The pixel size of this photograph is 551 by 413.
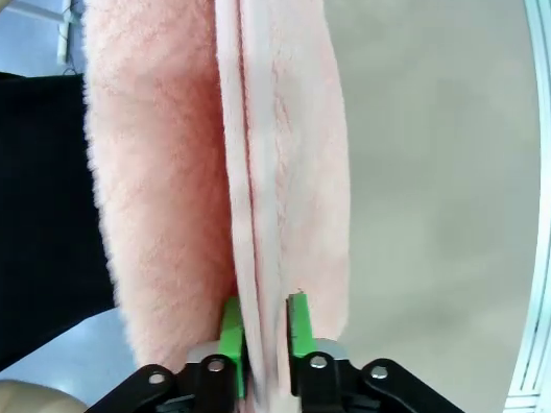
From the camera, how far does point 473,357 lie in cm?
48.0

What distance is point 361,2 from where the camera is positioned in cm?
46.9

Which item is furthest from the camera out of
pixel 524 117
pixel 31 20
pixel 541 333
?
pixel 31 20

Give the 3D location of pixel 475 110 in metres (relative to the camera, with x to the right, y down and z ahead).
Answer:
(0.265, -0.129, 0.444)

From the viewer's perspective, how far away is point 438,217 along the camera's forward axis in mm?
477

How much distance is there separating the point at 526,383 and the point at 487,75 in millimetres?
591

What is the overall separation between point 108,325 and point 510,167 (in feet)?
6.39

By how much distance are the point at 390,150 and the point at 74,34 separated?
1.94m

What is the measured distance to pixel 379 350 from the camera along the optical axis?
52.0 centimetres

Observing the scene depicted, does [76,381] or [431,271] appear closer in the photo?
[431,271]

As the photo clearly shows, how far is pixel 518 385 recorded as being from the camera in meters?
0.59

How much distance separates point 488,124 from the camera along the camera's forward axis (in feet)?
1.45

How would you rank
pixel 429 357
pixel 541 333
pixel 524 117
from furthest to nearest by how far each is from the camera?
pixel 541 333
pixel 429 357
pixel 524 117

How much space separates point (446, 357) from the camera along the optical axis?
0.49 metres

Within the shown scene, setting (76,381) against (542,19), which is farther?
(76,381)

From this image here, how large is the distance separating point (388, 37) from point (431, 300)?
370mm

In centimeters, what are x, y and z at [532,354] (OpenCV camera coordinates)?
(50.2, 28.2, 57.6)

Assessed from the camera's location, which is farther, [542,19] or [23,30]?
[23,30]

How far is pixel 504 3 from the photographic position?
0.41 metres

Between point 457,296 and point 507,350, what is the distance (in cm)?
12.8

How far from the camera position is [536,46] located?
0.52m

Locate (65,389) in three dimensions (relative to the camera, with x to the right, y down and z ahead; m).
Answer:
(-1.389, 1.203, 2.026)

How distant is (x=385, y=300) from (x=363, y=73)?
31.7 centimetres
